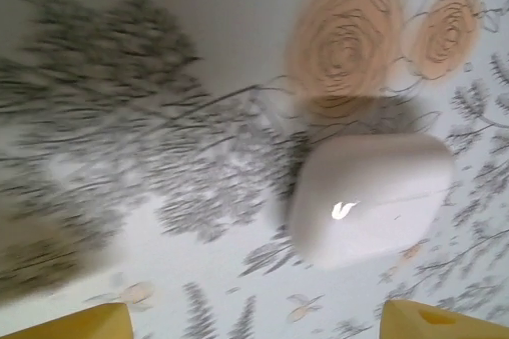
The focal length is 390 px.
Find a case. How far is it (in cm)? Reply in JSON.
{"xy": [371, 197], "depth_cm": 11.1}
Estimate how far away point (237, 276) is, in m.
0.131
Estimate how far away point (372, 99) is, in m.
0.123
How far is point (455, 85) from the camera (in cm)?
14.0
